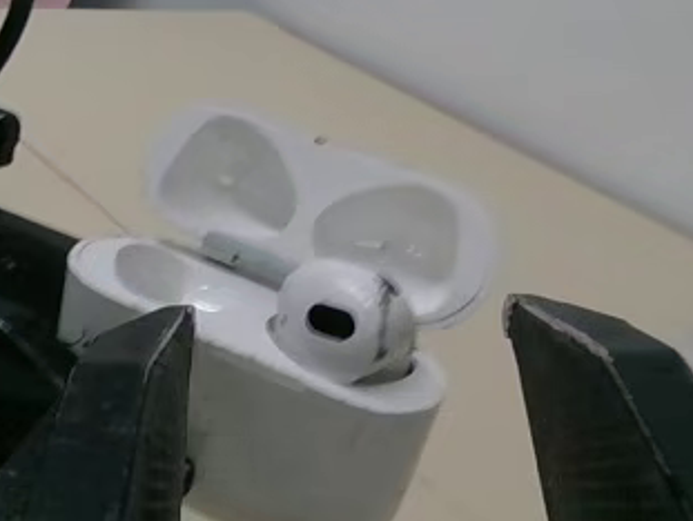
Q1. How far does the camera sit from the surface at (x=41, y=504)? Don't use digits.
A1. Sixty-four millimetres.

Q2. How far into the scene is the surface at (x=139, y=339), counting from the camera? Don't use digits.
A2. Ninety-three millimetres.

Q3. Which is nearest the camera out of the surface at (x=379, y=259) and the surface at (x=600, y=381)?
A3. The surface at (x=600, y=381).

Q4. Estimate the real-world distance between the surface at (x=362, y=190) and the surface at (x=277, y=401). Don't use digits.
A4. Thirty-three millimetres.

